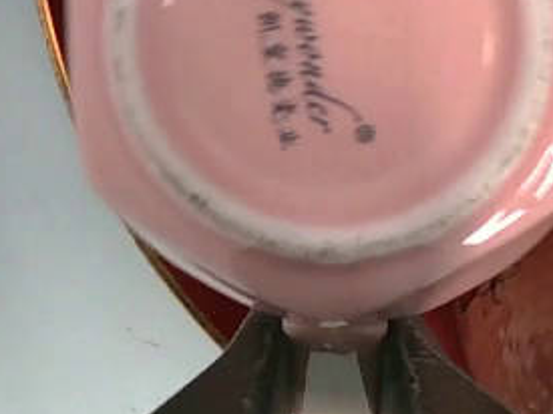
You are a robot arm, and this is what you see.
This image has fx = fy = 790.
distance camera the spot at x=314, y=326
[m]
~0.119 metres
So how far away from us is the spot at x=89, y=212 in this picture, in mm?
~206 millimetres
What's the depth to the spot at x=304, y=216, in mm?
~100 millimetres
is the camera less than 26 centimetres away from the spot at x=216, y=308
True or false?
True
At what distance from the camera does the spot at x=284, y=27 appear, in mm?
~99 millimetres
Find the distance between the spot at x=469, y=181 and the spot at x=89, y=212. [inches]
~5.1 inches
